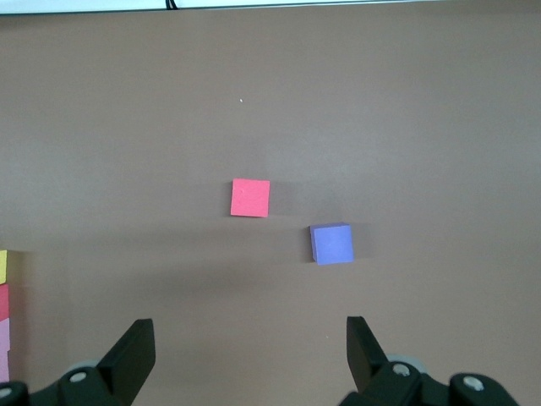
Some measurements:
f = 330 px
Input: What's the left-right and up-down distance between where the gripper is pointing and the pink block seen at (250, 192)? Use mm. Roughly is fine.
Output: 21 left, then 36 up
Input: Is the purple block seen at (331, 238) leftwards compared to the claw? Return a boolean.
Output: False
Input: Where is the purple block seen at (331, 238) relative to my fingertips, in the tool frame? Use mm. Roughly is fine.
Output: 110 right, then 38 down, then 361 forward
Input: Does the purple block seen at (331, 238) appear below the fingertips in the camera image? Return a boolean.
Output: False
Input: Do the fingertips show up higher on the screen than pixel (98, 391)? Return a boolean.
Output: True
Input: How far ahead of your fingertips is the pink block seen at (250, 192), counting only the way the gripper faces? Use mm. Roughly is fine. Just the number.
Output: 368
